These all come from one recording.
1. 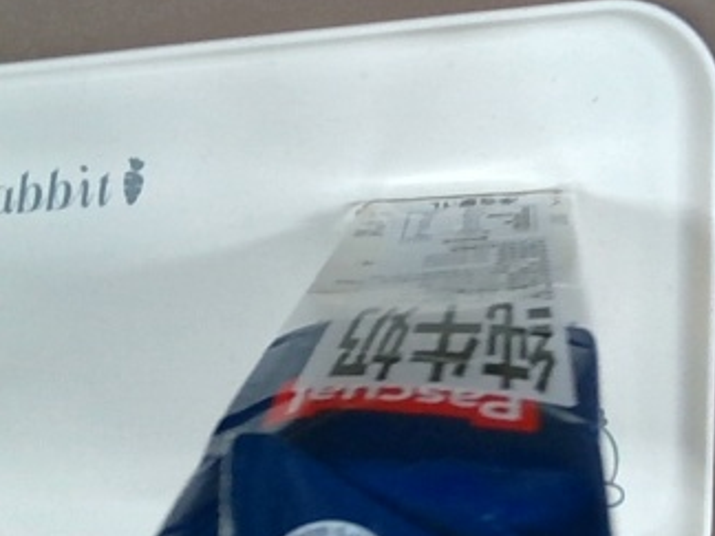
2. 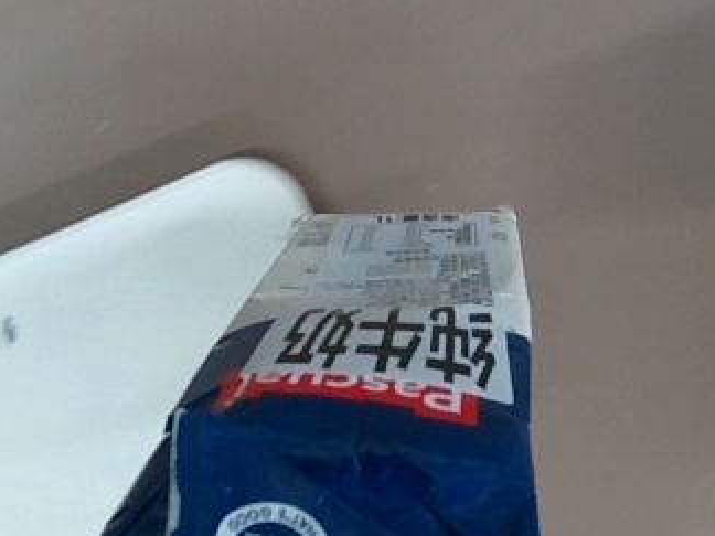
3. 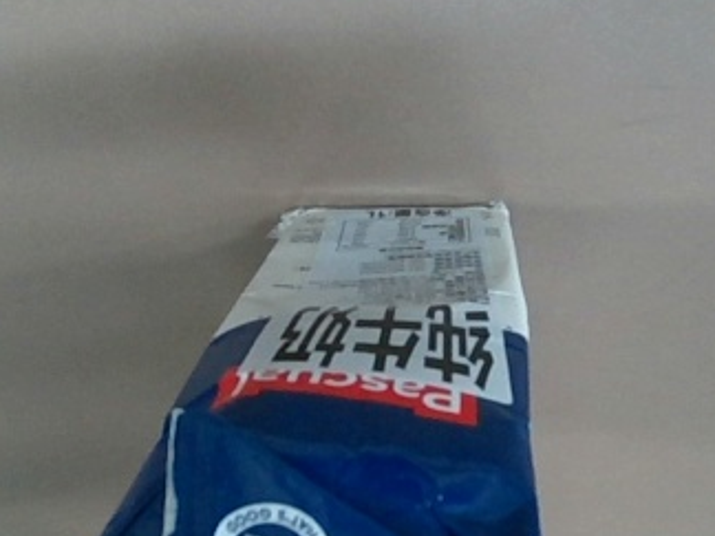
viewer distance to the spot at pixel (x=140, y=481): 12.7 cm
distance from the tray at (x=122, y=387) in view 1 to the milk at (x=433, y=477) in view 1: 23.3 cm
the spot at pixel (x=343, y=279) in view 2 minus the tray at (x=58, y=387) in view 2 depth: -29.5 cm
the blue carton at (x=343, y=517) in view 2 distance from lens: 12.1 cm
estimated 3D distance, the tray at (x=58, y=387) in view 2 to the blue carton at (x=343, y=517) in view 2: 42.4 cm
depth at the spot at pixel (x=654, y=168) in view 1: 26.6 cm
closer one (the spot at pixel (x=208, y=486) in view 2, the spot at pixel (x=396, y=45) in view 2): the spot at pixel (x=208, y=486) in view 2
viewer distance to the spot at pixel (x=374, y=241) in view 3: 24.3 cm
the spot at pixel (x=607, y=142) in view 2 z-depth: 42.9 cm
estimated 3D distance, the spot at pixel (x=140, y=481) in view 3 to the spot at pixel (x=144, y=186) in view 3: 16.9 cm
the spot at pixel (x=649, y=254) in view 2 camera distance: 45.3 cm
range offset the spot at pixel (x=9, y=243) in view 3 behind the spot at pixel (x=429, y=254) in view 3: 5.9 cm
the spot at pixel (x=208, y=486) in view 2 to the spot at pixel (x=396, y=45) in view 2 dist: 32.8 cm
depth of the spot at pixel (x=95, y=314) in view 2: 48.4 cm
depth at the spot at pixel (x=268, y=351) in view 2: 16.1 cm
